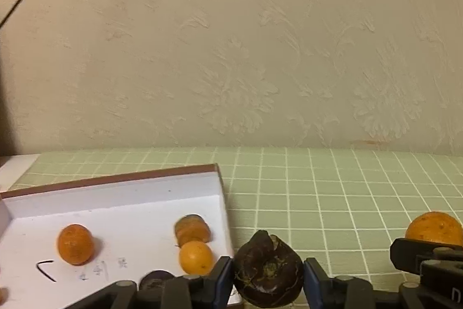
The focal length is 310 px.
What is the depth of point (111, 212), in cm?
35.2
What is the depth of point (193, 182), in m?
0.37
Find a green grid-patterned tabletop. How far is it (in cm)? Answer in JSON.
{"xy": [360, 192], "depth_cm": 40.3}
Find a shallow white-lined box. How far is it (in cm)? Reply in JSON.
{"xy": [112, 196], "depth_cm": 35.5}
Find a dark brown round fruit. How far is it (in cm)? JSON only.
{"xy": [269, 275], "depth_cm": 14.2}
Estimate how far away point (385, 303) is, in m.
0.09
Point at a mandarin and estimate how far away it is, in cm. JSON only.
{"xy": [76, 244], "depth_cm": 26.1}
